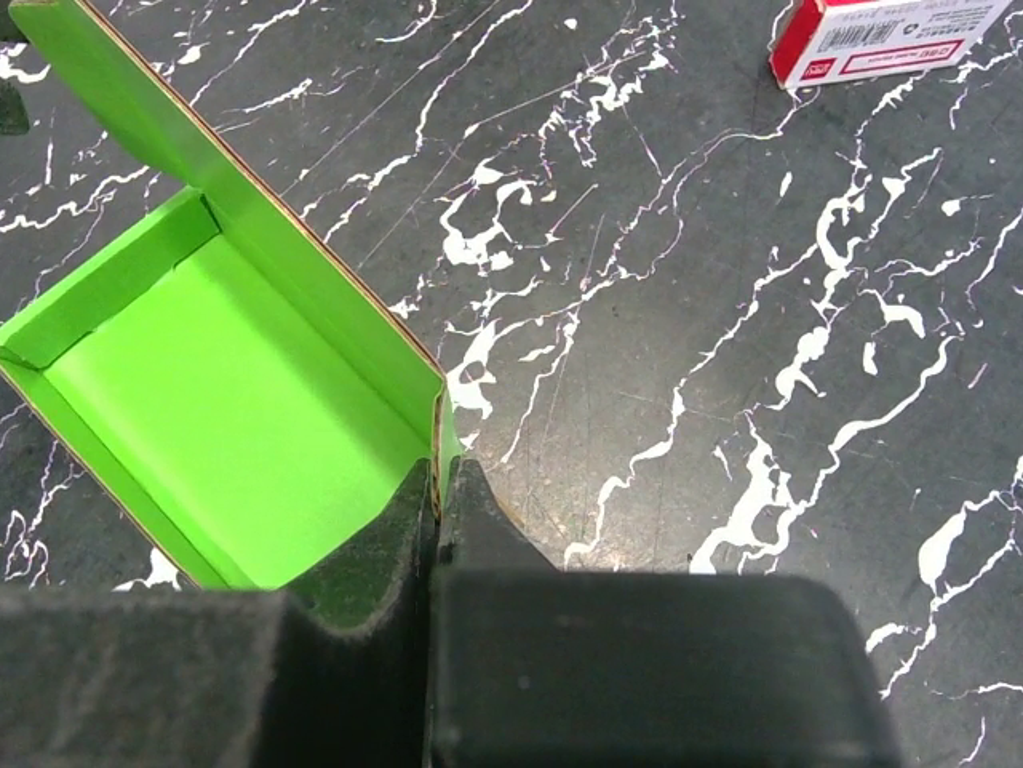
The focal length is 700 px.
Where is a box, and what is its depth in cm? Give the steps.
Position in the image: (849, 39)
Edges: (776, 44), (972, 44)
Apparent span = 972 - 776 = 196 px
Physical span: about 7.2 cm
Distance = focal length * physical span / apparent span = 700 * 7.2 / 196 = 25.7 cm
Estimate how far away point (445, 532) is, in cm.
10.0
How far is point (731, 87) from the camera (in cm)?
25.9
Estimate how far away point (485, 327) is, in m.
0.236
